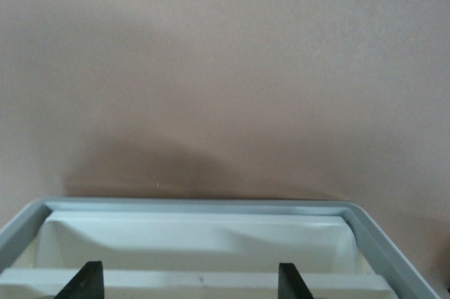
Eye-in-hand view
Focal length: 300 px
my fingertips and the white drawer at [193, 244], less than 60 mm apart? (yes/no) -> No
